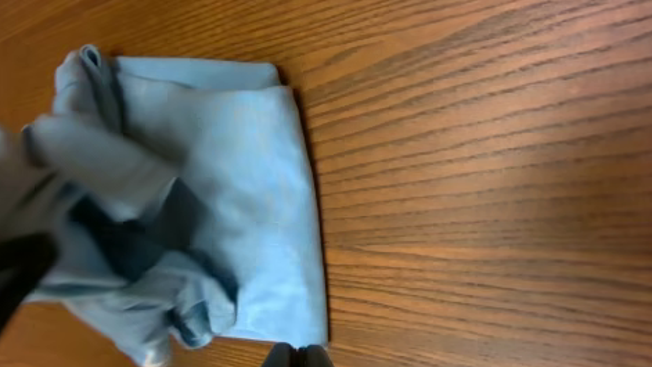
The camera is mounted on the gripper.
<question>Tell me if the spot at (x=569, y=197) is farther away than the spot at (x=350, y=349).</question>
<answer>Nope.</answer>
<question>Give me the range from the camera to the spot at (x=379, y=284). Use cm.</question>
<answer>Its depth is about 28.3cm.</answer>
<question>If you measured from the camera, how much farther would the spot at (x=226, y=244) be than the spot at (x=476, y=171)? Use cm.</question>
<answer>Something like 7.4cm.</answer>
